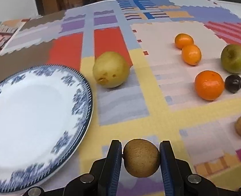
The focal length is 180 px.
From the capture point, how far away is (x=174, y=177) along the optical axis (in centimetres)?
7.9

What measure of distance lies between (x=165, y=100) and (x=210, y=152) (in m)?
0.09

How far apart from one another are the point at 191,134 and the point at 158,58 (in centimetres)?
14.9

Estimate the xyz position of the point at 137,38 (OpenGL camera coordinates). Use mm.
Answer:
(32, 121, -343)

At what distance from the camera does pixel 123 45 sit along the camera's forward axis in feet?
1.06

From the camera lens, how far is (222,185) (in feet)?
0.44

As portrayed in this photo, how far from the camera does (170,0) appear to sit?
1.836 ft

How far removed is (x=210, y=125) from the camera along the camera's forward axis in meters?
0.18

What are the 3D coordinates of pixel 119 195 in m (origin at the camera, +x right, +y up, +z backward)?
(-0.002, -0.088, -0.143)

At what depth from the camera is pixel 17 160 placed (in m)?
0.17

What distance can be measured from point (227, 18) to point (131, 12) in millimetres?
295

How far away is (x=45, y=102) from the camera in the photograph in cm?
23.0

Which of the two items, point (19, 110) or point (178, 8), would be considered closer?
point (19, 110)

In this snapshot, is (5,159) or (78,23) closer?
(5,159)

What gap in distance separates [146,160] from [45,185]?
116 mm

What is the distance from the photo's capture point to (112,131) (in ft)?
0.63

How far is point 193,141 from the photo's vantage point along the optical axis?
173 mm

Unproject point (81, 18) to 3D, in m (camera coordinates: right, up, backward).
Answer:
(-0.115, 0.226, -0.464)

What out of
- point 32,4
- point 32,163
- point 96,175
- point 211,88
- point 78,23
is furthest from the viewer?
point 32,4

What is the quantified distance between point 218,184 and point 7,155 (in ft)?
0.77

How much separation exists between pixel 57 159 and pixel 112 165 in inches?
3.52

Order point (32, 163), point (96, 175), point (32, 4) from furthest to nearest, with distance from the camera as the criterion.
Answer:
1. point (32, 4)
2. point (32, 163)
3. point (96, 175)

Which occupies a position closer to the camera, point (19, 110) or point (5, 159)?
point (5, 159)
